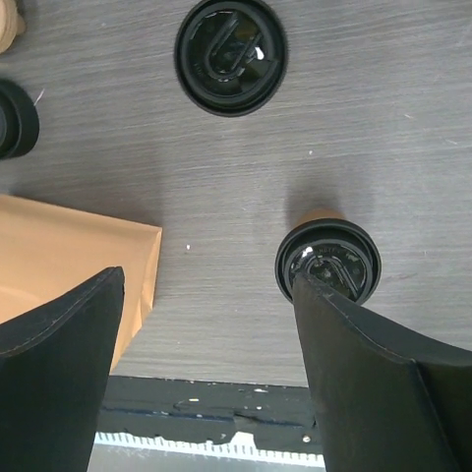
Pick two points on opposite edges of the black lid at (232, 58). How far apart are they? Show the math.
Real size ≈ 8.5 cm
Endpoints: (175, 58), (286, 58)
Size in pixels = 286 − 175 = 111 px
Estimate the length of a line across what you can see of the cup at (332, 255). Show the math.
Real size ≈ 8.4 cm
Endpoints: (277, 252), (380, 258)
Size in pixels = √((380 − 277)² + (258 − 252)²) = 103 px
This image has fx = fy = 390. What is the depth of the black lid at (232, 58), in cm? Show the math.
Distance from the camera = focal length × real size / size in pixels = 390 × 8.5 / 111 = 29.9 cm
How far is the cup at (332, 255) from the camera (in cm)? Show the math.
Distance from the camera = focal length × real size / size in pixels = 390 × 8.4 / 103 = 31.8 cm
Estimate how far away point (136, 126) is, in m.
0.423
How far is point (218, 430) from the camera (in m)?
0.531
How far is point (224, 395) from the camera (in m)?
0.511
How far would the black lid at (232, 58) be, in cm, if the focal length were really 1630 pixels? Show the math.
Distance from the camera = focal length × real size / size in pixels = 1630 × 8.5 / 111 = 124.8 cm
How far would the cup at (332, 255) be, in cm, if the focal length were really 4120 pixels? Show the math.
Distance from the camera = focal length × real size / size in pixels = 4120 × 8.4 / 103 = 336.0 cm
